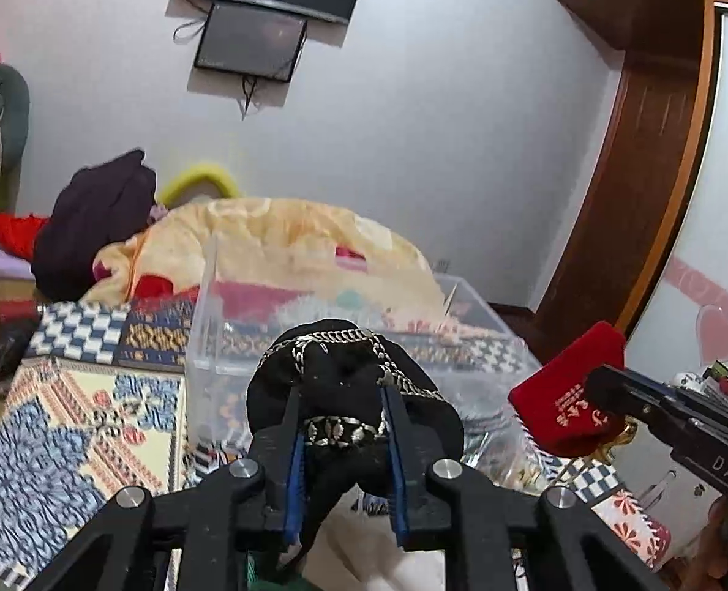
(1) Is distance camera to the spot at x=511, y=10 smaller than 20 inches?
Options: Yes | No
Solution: No
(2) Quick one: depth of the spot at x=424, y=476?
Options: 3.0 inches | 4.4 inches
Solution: 3.0 inches
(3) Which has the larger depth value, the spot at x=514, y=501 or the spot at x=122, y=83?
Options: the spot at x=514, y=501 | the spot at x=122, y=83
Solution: the spot at x=122, y=83
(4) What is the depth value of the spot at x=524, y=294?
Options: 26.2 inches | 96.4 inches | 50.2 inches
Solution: 96.4 inches
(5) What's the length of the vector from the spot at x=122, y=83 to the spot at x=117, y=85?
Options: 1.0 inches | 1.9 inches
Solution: 1.0 inches
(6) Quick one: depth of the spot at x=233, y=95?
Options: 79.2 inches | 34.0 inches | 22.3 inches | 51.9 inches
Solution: 51.9 inches
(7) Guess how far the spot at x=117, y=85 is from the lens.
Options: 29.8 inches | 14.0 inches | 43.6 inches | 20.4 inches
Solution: 43.6 inches
